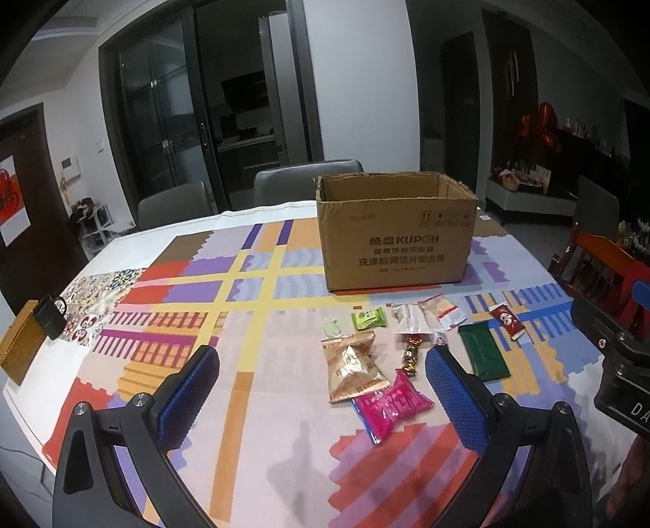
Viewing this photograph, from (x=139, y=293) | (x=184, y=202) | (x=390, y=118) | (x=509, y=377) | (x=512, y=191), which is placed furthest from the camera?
(x=512, y=191)

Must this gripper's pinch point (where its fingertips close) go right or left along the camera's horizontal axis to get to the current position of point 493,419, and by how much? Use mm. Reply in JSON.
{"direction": "right", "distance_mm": 55}

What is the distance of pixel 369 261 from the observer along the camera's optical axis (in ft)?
1.186

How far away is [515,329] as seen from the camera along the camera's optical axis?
273 millimetres

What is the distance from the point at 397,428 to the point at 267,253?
0.425 metres

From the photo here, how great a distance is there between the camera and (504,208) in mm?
1835

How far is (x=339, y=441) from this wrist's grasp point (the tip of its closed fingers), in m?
0.161

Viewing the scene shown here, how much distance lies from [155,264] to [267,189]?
0.427 meters

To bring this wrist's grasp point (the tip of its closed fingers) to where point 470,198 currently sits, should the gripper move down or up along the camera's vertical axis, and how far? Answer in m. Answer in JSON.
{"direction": "up", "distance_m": 0.144}

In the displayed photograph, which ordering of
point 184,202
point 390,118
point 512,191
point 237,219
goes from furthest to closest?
point 512,191 → point 390,118 → point 184,202 → point 237,219

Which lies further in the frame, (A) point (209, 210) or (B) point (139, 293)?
(A) point (209, 210)

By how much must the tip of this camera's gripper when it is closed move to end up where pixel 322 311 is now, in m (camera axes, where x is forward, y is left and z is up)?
(0.242, -0.002, -0.018)

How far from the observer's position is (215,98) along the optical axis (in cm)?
270.8

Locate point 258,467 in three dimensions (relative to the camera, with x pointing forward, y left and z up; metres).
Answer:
(0.196, 0.066, -0.197)

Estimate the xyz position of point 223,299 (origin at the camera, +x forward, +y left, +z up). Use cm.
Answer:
(42.1, 17.6, -4.2)

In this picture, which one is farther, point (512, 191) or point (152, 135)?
point (512, 191)

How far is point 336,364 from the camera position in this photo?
0.264 m

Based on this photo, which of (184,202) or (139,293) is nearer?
(139,293)

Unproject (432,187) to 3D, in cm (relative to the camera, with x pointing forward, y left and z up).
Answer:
(42.1, -21.1, 16.9)

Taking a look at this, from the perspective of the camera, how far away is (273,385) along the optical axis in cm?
27.9

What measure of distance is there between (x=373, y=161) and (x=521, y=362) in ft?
4.567

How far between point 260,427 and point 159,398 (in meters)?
0.211

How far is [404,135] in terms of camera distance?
1.263 meters

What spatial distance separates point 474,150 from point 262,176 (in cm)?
269.3

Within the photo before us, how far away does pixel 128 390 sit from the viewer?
0.878 feet

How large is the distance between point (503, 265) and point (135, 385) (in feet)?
2.256

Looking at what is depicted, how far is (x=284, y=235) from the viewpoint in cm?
58.9
